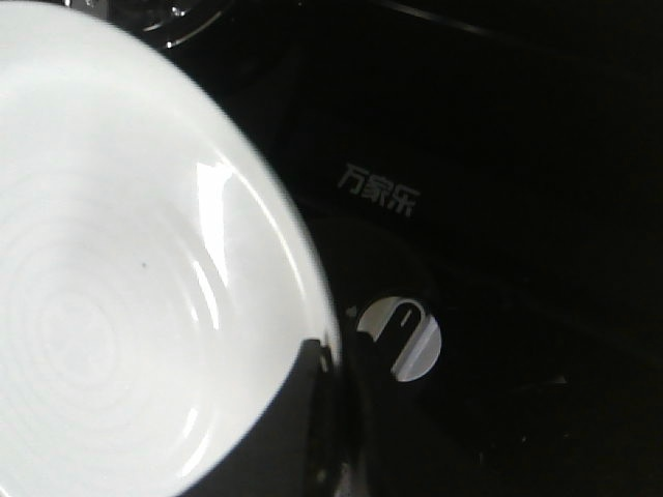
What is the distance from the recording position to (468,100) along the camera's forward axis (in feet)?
0.875

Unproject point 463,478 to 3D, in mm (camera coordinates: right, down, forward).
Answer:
(17, 30, 63)

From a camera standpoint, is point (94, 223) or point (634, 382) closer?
point (94, 223)

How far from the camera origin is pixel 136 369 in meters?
0.137

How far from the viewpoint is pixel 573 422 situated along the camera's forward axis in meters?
0.238

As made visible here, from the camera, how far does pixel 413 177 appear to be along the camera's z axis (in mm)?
270

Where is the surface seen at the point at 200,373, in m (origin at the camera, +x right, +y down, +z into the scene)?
(-0.034, 0.036, 0.134)

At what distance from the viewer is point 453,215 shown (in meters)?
0.263

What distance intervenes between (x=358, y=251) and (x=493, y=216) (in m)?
0.070

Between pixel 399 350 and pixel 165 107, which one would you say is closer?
pixel 165 107

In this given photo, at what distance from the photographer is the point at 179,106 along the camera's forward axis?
12.7 cm

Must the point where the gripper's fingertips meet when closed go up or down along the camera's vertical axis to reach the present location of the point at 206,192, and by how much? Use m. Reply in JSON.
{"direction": "up", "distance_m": 0.043}

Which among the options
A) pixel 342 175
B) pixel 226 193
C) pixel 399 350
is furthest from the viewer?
pixel 342 175

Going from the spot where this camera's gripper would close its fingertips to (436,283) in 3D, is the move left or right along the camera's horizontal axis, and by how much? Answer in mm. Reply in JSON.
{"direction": "right", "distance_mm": 52}

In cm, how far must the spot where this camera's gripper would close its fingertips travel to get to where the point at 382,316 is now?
11.9

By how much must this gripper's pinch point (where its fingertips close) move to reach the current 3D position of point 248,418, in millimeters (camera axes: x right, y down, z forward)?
(-23, 15, 14)

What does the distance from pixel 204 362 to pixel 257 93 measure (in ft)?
0.669

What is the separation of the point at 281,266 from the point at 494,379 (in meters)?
0.166

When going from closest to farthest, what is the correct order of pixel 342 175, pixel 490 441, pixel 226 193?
pixel 226 193 < pixel 490 441 < pixel 342 175

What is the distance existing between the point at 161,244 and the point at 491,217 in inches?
6.97

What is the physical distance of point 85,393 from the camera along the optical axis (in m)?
0.142

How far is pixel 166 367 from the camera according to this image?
0.445ft

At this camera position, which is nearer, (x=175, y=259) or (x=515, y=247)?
(x=175, y=259)

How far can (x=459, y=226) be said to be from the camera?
261mm

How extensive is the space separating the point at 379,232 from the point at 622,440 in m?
0.146

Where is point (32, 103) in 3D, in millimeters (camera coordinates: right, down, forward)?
(-78, -35, 136)
